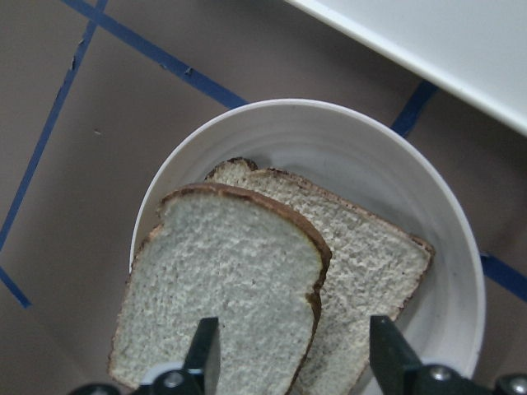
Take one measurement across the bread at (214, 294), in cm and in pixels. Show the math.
Actual size: about 10.1 cm
Opposite edges: (131, 274), (317, 320)
Size in pixels = sqrt((317 - 131)^2 + (320 - 274)^2) = 192 px
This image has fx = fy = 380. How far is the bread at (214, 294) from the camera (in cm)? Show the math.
Depth = focal length * actual size / size in pixels = 380 * 10.1 / 192 = 20.0 cm
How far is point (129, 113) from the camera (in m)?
0.277
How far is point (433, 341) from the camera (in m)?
0.185
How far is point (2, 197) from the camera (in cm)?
33.9
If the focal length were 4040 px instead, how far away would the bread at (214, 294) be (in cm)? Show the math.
Depth = focal length * actual size / size in pixels = 4040 * 10.1 / 192 = 212.5 cm
